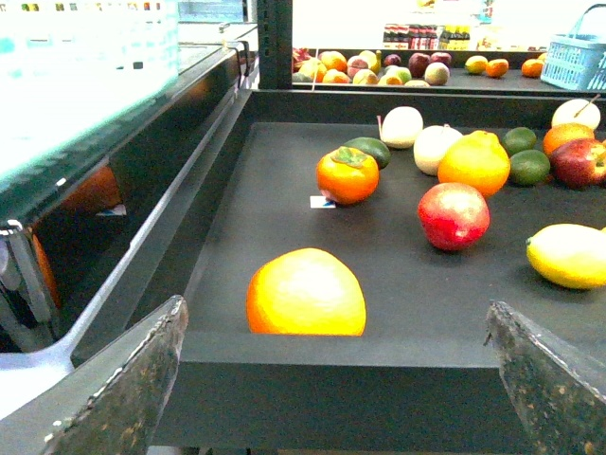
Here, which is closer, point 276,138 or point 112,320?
point 112,320

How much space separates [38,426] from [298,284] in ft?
0.75

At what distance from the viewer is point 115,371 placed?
7.0cm

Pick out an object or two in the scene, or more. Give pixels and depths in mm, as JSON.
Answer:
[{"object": "golden-orange round fruit", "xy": [305, 293], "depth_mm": 279}]

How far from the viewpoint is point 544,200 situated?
590mm

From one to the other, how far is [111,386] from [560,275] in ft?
1.44

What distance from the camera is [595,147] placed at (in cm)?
60.7

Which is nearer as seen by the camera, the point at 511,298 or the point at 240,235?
the point at 511,298

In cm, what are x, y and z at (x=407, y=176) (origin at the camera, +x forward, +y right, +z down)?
(66.1, 18.4, -9.5)

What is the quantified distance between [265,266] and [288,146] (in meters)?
0.50

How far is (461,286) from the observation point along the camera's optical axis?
40.6 cm

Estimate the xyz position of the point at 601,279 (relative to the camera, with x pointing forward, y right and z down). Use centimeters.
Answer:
(37.2, 29.8, 4.8)

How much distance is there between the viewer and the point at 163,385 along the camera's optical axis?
8.6cm

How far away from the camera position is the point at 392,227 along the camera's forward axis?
51.6 cm

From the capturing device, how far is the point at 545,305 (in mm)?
377

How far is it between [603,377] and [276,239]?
1.423ft

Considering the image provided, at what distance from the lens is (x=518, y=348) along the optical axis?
86 mm

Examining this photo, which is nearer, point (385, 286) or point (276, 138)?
point (385, 286)
